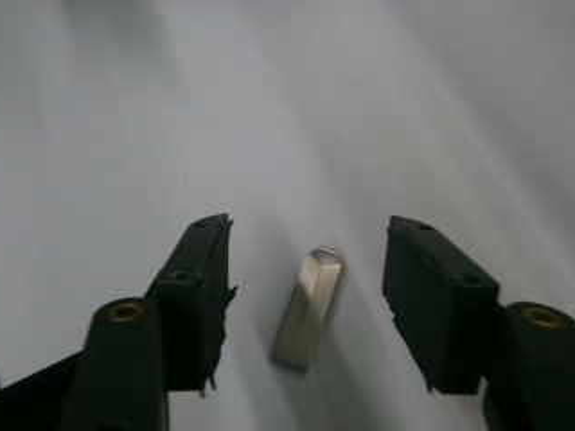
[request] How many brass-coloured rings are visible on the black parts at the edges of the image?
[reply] Two brass-coloured rings.
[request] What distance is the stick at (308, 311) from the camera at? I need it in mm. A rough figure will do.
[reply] about 123mm
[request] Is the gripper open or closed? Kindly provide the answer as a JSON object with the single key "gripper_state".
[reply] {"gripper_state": "open"}
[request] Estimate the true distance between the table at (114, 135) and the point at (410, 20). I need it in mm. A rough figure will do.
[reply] about 135mm
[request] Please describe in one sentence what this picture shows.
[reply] A small, narrow metallic object lies on a plain pale surface between the two black fingers of a gripper.
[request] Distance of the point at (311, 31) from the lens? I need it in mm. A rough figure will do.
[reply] about 171mm
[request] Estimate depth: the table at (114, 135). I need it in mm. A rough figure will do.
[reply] about 154mm
